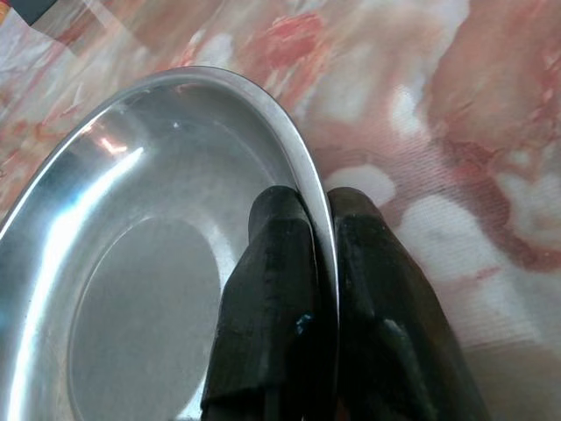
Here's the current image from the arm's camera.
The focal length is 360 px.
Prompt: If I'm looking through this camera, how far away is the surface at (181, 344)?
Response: 12.2 centimetres

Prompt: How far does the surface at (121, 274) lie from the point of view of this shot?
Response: 16.2 centimetres

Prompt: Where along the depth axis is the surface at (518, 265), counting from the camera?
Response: 9.1 centimetres

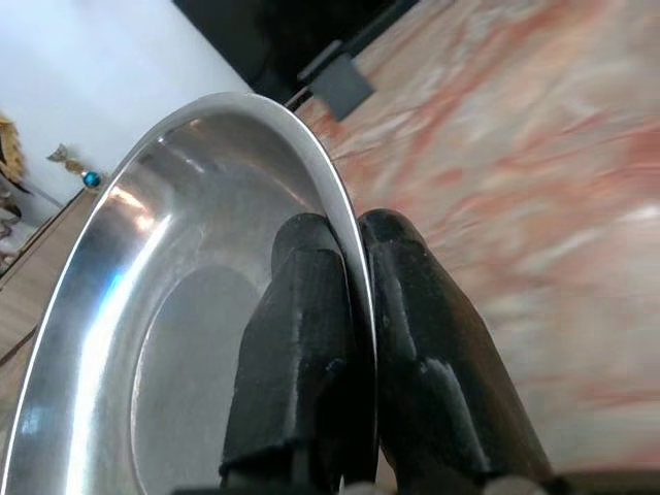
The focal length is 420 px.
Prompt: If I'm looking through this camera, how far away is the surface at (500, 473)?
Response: 5.7 centimetres

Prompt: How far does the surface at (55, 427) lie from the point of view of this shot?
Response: 19.0 centimetres

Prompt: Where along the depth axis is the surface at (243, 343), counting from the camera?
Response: 6.5 centimetres

